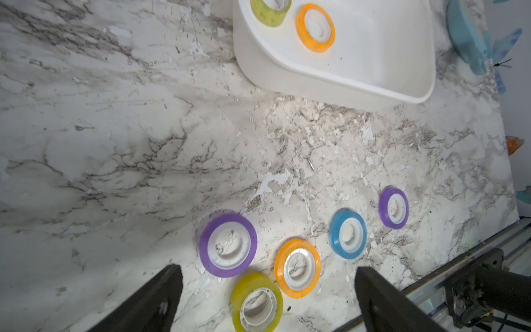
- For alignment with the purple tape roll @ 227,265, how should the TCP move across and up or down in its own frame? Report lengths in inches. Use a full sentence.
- To line the gripper up with the purple tape roll @ 227,265 in its own frame, it should move 1.5 in left and 2.6 in down.
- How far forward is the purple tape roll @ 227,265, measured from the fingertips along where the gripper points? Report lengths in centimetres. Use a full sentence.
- The approach depth from the fingertips to the purple tape roll @ 227,265 is about 5.5 cm.
